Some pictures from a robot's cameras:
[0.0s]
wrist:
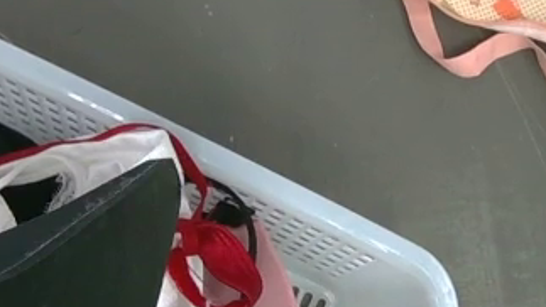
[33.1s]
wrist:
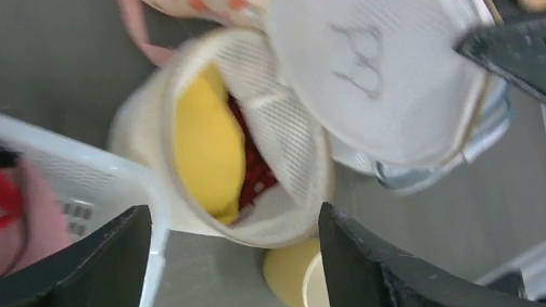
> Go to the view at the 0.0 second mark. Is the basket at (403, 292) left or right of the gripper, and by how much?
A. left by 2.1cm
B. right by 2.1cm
B. right by 2.1cm
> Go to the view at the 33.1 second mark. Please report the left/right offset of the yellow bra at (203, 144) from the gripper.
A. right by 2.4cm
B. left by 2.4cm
B. left by 2.4cm
